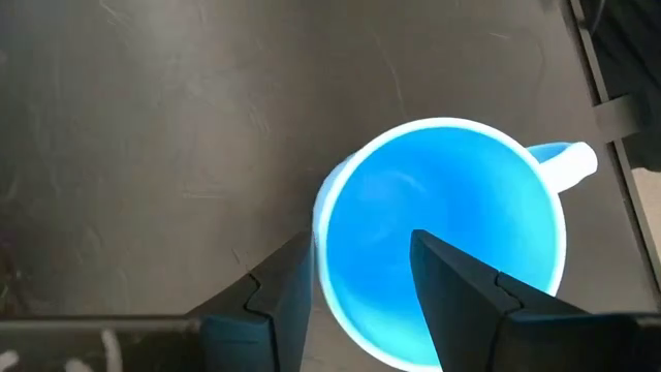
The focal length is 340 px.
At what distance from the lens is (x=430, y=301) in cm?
8.8

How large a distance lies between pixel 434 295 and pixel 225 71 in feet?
0.558

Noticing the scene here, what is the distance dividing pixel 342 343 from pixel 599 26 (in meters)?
0.268

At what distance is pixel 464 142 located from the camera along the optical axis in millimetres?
130

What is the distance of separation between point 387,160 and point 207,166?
10.4 centimetres

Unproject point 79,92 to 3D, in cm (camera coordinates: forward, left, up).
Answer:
(18.5, 14.2, 5.4)

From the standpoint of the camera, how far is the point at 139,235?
0.188 metres

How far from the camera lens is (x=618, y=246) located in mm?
224

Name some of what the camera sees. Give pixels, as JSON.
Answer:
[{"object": "light blue mug", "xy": [445, 235]}]

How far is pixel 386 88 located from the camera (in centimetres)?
20.6

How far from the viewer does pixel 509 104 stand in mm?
215

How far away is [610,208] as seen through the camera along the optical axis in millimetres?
223

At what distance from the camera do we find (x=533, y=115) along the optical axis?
0.711ft

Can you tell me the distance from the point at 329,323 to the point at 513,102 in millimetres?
182

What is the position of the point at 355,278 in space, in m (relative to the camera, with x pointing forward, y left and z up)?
(0.185, -0.013, -0.049)
